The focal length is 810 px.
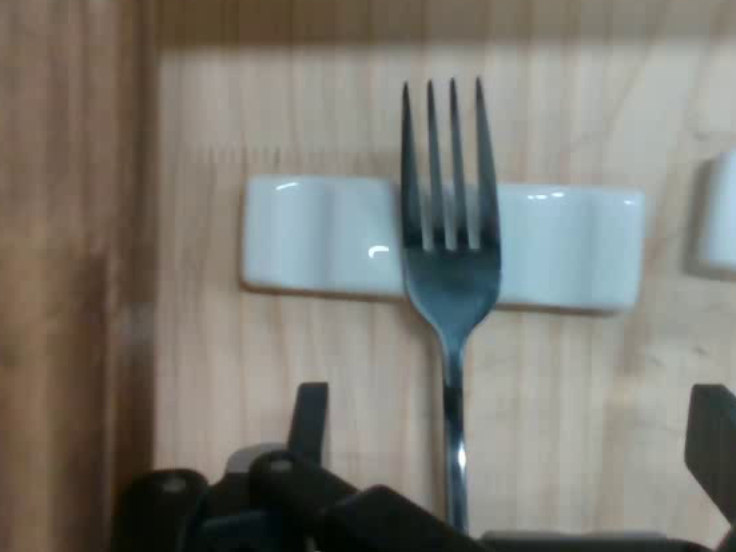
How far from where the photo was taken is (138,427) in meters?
0.155

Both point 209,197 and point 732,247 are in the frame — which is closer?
point 732,247

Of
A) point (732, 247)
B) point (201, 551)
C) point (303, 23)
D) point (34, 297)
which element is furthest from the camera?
point (303, 23)

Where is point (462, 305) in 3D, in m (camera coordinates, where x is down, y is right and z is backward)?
(0.008, 0.026, -0.223)

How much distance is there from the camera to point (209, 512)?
0.125 meters

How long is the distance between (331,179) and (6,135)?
0.106m

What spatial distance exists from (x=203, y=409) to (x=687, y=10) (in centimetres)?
18.3

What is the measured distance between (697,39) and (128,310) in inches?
6.68

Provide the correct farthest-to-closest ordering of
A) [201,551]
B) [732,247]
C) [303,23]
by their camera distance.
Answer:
1. [303,23]
2. [732,247]
3. [201,551]

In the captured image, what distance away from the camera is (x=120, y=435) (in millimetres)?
148

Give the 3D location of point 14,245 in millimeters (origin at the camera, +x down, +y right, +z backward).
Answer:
(-5, -61, -141)

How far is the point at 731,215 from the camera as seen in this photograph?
21.6cm

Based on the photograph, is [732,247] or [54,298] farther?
[732,247]

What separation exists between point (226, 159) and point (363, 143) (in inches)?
1.71

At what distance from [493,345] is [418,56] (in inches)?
3.45

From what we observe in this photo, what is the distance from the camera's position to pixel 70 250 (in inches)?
5.54

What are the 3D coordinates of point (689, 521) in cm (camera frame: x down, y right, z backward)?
(6.8, 8.9, -22.8)

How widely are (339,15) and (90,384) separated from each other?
14.4 centimetres

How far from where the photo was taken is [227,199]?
24.9 centimetres

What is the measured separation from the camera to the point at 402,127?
0.225 m

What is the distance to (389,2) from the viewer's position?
239mm

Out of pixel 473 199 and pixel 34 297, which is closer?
pixel 34 297

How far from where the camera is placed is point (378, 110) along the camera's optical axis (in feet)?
0.787
